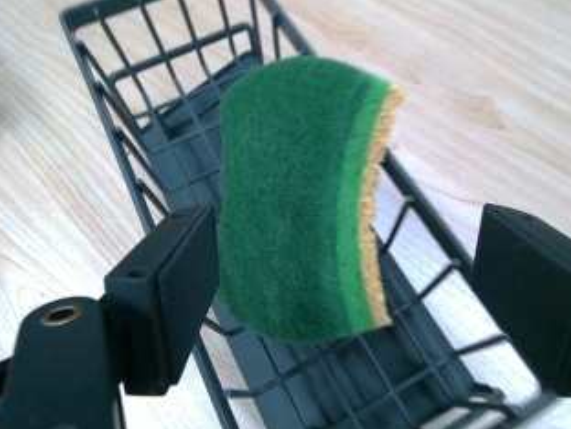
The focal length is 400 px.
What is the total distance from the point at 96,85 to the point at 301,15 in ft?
0.683

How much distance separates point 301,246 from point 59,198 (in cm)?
20.4

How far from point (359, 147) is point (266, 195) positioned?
0.037 m

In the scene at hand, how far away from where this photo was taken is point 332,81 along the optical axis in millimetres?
129

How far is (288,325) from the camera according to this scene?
0.138 metres

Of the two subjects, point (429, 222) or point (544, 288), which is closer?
point (544, 288)

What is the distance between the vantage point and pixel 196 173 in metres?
0.219

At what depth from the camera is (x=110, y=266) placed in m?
0.245

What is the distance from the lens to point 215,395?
116 millimetres

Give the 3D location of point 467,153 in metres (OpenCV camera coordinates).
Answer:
(0.122, -0.041, 0.259)

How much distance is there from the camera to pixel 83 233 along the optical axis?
0.838ft

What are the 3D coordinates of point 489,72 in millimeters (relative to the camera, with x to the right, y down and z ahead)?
(153, -106, 286)

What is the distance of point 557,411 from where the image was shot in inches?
7.53

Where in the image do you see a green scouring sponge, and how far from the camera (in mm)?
(302, 208), 132 mm

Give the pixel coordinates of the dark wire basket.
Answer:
(165, 24)

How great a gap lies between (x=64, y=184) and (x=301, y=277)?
209 millimetres

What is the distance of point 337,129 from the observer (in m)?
0.126

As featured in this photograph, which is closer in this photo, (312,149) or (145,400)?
(312,149)

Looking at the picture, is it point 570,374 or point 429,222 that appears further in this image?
point 429,222
